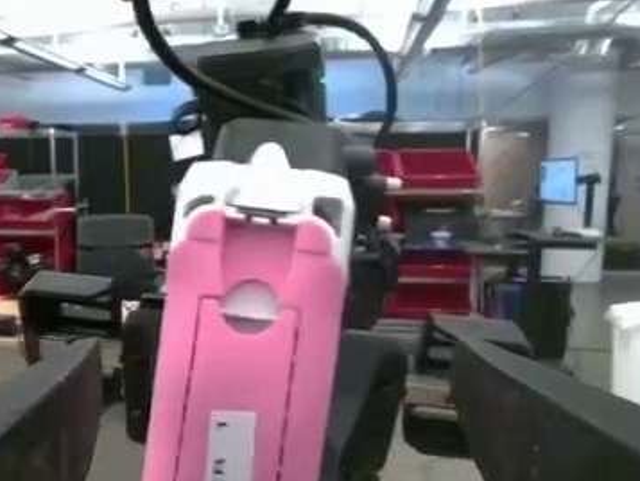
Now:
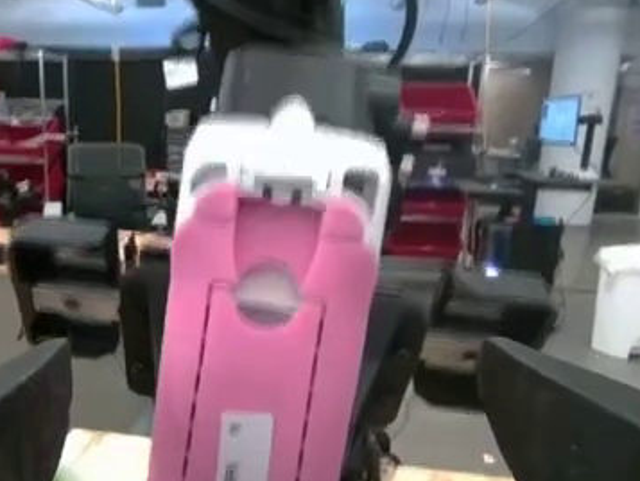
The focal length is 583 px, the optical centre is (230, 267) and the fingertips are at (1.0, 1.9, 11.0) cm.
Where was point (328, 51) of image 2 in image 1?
[311, 120]
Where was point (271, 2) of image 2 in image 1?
[258, 84]
